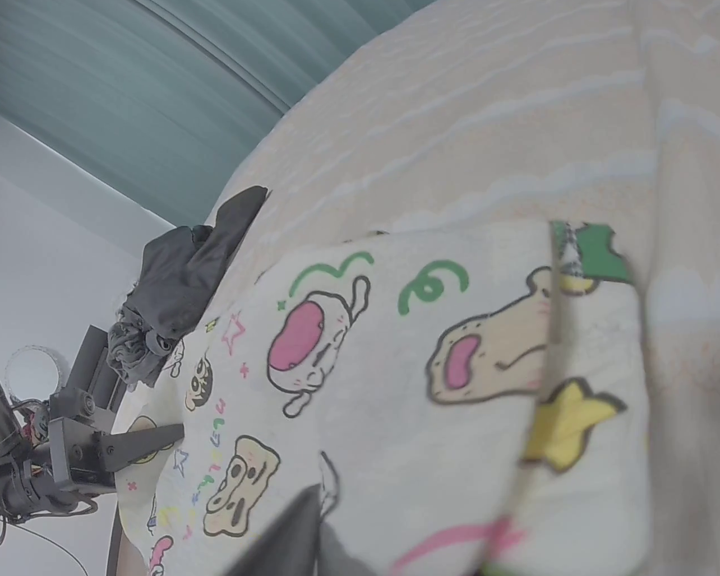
Checking: how far is the point at 162,272 from my camera right now? Tell me briefly.
Answer:
From the lens, the point at 162,272 is about 52.4 centimetres away.
Checking: how far is the point at 156,306 from my camera right now? Tell me briefly.
Answer:
From the lens, the point at 156,306 is about 39.8 centimetres away.
Checking: how far is the point at 206,394 from my camera right now? Tell me briefly.
Answer:
From the lens, the point at 206,394 is about 18.3 centimetres away.
Checking: how far is the point at 581,191 from my camera right now? Tell me briefly.
Answer:
From the lens, the point at 581,191 is about 10.3 centimetres away.
Checking: how far is the point at 469,167 from my camera right now? Tell me briefly.
Answer:
From the lens, the point at 469,167 is about 15.8 centimetres away.
